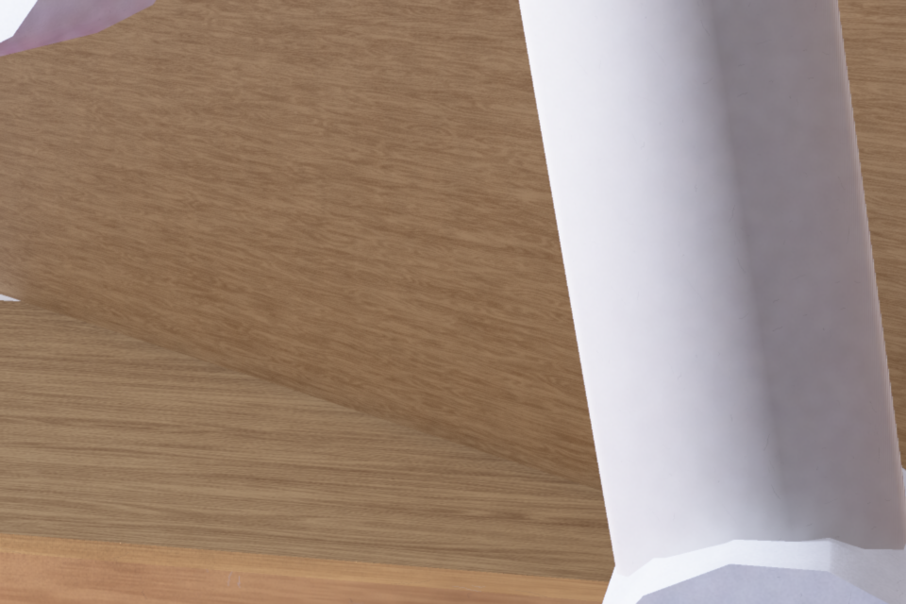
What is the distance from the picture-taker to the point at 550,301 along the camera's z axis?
363.9 cm

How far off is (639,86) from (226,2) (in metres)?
3.908

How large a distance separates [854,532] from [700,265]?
0.081 meters

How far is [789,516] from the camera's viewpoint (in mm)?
465

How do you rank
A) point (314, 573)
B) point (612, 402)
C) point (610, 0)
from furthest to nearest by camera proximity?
point (314, 573), point (612, 402), point (610, 0)

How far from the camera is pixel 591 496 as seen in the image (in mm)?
3589

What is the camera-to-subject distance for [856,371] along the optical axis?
1.539 ft

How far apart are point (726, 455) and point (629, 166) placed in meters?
0.076

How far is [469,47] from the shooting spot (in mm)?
3689

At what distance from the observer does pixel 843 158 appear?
0.463 m

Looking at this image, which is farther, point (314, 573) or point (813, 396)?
point (314, 573)

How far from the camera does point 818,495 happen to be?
466mm

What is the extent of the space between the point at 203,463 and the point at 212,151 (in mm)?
909

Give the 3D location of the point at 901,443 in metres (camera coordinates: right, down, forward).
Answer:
(0.739, 0.232, 3.078)

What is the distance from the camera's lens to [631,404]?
1.552ft

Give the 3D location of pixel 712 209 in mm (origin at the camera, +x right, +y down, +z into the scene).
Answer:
(62, -22, 450)

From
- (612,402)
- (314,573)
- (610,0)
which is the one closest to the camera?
(610,0)

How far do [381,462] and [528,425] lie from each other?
1.020 feet

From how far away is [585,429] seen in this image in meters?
3.626

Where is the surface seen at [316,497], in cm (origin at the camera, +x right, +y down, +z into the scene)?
(-26.3, 37.7, 359.9)

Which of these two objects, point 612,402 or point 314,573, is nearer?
point 612,402

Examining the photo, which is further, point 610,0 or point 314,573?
point 314,573

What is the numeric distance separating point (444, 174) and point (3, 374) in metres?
1.331
